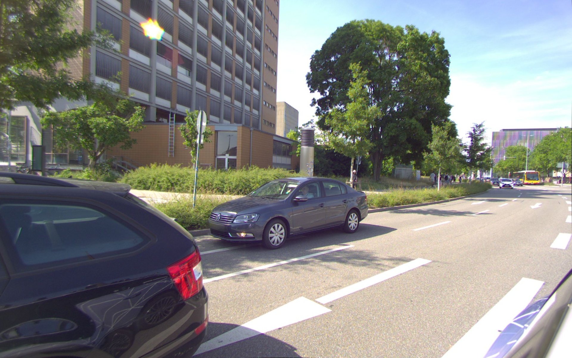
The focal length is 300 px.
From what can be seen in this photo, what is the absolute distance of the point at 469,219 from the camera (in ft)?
35.2

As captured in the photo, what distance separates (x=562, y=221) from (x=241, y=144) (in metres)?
20.0

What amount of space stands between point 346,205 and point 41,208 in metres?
6.75

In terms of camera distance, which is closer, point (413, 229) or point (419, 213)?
point (413, 229)

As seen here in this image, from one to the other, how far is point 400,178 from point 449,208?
2879 cm

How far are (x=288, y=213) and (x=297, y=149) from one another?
58.3 feet

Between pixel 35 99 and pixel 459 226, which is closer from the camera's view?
pixel 35 99

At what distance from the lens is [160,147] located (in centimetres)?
2672

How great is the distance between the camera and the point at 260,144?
92.0 ft

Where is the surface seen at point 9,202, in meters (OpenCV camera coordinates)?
(-1.24, 0.12, 1.34)

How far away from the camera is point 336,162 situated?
147 ft

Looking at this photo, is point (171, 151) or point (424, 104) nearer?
point (171, 151)

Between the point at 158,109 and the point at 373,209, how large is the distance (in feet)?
91.4

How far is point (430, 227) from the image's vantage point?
8.81 m

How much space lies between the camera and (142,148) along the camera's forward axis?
27.2 meters

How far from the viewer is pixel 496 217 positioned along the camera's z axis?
11466 millimetres

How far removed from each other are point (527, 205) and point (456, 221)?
404 inches

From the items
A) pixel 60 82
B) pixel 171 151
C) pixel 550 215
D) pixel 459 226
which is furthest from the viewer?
pixel 171 151

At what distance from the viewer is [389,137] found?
30116mm

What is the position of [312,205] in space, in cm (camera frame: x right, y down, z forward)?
(69, 66, 675)

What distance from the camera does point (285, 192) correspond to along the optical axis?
819cm

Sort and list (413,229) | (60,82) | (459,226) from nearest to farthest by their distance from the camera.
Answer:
1. (60,82)
2. (413,229)
3. (459,226)

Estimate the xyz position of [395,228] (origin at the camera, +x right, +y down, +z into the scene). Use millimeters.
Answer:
(3325, 1477, 8655)
